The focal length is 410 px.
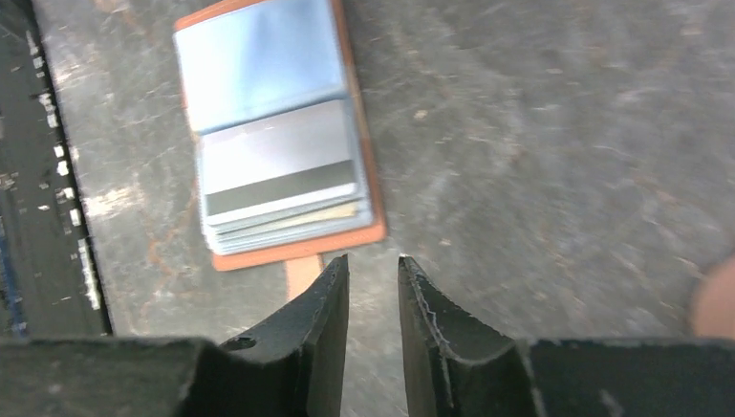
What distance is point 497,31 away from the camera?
0.227m

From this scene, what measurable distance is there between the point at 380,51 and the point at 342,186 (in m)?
0.085

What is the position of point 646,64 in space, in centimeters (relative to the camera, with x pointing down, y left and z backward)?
(-7.5, -14.6, -21.2)

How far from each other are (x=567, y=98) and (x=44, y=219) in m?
0.333

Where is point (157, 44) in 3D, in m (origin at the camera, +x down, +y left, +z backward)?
(-0.104, 0.134, -0.267)

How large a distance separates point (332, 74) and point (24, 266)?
0.798 feet

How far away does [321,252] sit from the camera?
0.236m

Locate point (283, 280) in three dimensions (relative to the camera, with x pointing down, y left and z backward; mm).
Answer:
(43, 50, -245)

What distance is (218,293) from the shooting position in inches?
9.93

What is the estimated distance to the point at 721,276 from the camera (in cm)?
19.5

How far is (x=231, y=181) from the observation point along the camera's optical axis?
0.231 metres

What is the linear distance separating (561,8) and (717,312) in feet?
0.560

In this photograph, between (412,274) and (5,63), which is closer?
(412,274)

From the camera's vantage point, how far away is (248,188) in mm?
228

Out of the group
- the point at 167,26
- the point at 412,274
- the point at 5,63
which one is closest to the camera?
the point at 412,274

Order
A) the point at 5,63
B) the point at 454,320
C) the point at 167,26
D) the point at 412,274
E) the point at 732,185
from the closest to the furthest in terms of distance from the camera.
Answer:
1. the point at 454,320
2. the point at 412,274
3. the point at 732,185
4. the point at 167,26
5. the point at 5,63

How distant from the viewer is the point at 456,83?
9.07 inches

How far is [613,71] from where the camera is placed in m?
0.215

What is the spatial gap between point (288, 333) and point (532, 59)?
0.677 feet

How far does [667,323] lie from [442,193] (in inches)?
5.25

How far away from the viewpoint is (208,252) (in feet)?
0.836

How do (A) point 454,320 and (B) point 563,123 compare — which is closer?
(A) point 454,320

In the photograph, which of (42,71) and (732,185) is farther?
(42,71)
